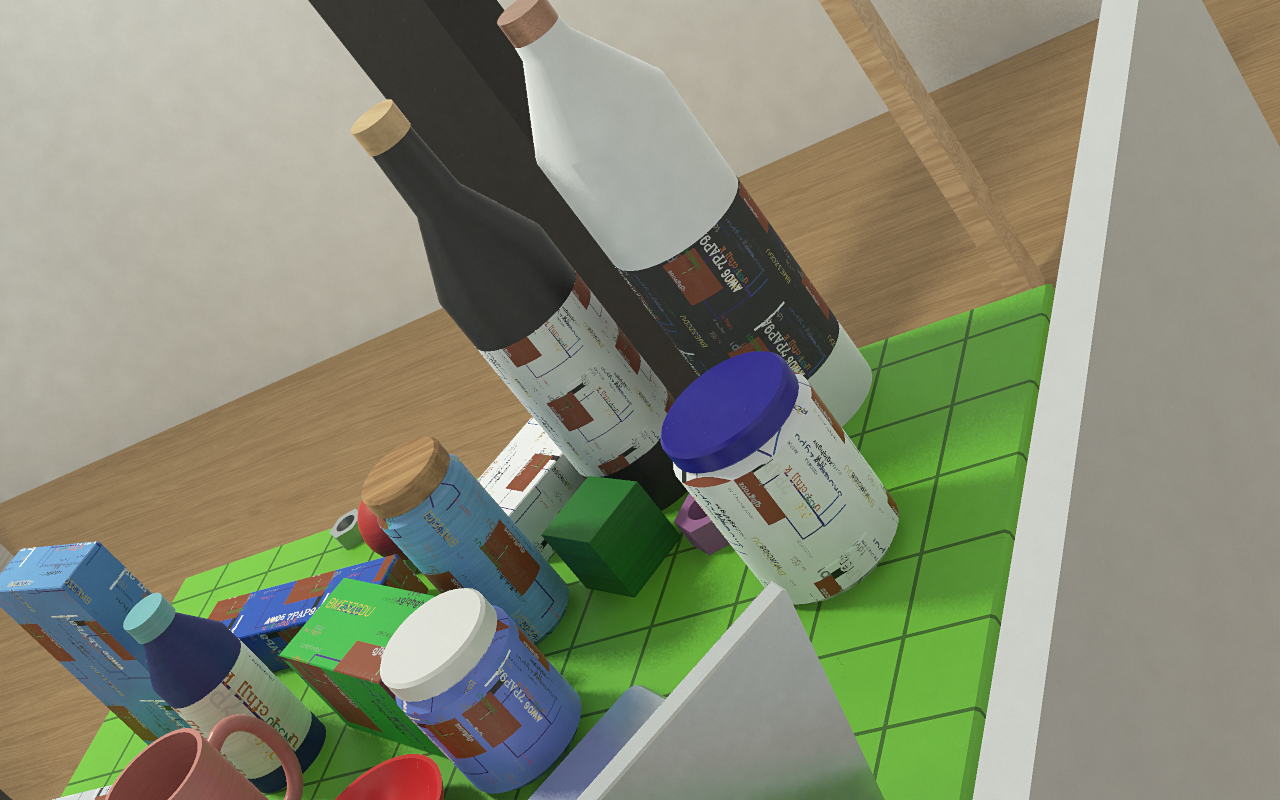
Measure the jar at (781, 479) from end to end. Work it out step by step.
Physical size ≈ 13.9 cm
Edges: (700, 376), (861, 579)
Size in the image = sqrt((861 - 700)^2 + (579 - 376)^2) = 259 px
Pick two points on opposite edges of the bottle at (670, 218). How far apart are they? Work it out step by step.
Physical size ≈ 8.6 cm
Edges: (611, 261), (734, 174)
Size in the image = sqrt((734 - 611)^2 + (261 - 174)^2) = 151 px
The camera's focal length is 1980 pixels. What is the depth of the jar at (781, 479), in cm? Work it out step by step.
Distance = focal length * physical size / size in the image = 1980 * 13.9 / 259 = 106.3 cm
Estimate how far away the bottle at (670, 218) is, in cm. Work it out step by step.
Distance = focal length * physical size / size in the image = 1980 * 8.6 / 151 = 112.8 cm
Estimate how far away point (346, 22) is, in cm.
254.3
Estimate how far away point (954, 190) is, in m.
2.786
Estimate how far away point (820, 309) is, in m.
1.173
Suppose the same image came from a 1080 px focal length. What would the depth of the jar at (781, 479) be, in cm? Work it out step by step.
Distance = focal length * physical size / size in the image = 1080 * 13.9 / 259 = 58.0 cm
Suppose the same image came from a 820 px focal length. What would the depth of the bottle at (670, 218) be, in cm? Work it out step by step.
Distance = focal length * physical size / size in the image = 820 * 8.6 / 151 = 46.7 cm
